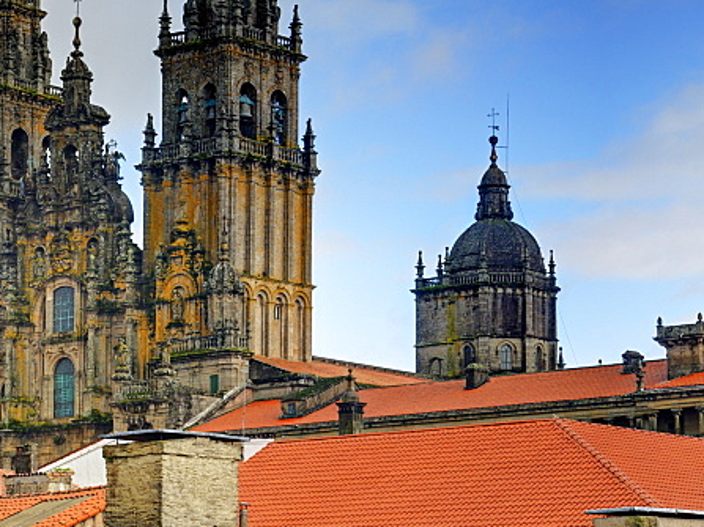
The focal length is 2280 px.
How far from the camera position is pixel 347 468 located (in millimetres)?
52568

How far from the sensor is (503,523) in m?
47.3

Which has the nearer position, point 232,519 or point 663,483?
point 232,519

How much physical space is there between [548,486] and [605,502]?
6.38 ft

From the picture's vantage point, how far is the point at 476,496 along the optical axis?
49.2 m

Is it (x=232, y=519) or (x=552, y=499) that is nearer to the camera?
(x=232, y=519)

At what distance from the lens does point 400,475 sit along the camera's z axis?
51.2 m

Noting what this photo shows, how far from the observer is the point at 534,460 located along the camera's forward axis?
166 ft

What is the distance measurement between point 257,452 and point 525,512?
11444 mm

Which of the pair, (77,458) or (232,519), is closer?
(232,519)

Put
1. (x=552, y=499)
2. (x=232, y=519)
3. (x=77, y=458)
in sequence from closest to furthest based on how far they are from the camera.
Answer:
(x=232, y=519), (x=552, y=499), (x=77, y=458)

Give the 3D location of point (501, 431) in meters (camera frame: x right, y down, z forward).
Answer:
(3.45, 3.90, 52.91)

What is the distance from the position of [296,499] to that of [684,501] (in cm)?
855

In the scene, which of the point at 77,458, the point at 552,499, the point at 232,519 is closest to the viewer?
the point at 232,519

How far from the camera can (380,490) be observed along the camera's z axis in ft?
166

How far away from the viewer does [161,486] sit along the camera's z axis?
37.6 metres

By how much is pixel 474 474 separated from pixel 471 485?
24.9 inches

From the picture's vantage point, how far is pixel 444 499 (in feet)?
162

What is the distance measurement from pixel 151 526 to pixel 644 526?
987 cm

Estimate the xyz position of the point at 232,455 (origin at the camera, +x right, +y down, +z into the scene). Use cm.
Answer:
(-205, 329, 3906)

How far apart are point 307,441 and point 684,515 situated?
2492 cm

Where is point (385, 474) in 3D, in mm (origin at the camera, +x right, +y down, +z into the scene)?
(743, 4761, 51538)

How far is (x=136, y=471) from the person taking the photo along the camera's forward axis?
37971 mm
